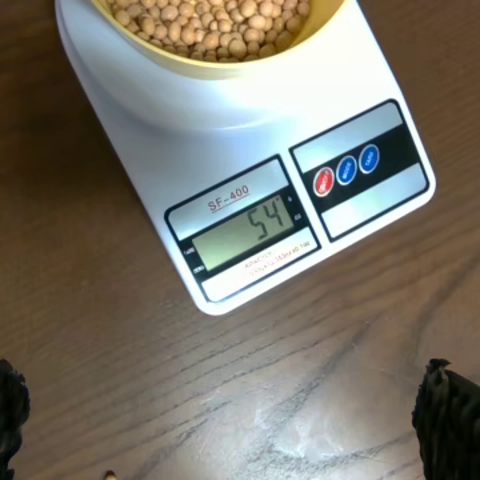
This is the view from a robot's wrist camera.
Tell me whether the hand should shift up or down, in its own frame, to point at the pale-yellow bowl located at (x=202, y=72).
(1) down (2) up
(2)
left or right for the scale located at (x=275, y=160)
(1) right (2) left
(1)
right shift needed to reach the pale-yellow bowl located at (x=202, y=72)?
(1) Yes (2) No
(2)
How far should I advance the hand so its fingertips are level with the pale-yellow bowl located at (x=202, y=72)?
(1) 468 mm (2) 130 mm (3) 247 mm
(2)
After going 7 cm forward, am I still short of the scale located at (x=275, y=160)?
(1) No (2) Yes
(2)
